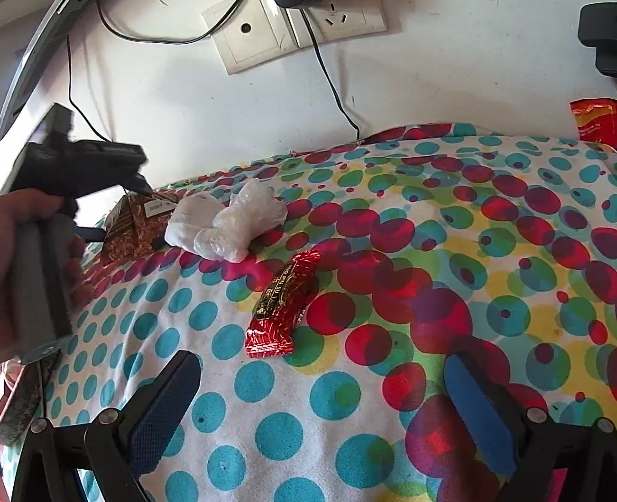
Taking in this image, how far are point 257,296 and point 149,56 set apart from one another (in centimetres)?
32.5

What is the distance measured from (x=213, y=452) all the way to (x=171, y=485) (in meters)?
0.036

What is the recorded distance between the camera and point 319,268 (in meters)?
0.186

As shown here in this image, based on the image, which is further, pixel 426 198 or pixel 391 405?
pixel 426 198

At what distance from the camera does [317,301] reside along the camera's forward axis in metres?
0.167

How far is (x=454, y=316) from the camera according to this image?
0.122 meters

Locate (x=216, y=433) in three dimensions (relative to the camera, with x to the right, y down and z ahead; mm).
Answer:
(-49, 93, 125)

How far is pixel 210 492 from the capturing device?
100mm

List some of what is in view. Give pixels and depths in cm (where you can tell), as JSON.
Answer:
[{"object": "red candy bar", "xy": [278, 309], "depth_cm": 14.9}, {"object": "crumpled white wrapper", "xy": [228, 227], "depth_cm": 19.4}, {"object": "red packet", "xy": [595, 123]}]

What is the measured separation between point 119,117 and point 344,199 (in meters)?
0.363

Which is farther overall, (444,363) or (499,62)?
(499,62)

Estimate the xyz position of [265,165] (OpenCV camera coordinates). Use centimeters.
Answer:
(-5.2, -10.2, 33.5)

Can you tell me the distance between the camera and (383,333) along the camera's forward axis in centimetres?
13.8

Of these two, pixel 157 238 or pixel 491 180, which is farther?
pixel 157 238

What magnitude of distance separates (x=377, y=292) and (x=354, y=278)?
0.018 metres

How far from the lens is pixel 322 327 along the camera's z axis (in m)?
0.154

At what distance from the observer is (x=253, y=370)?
147 mm

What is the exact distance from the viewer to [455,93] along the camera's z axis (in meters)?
0.228
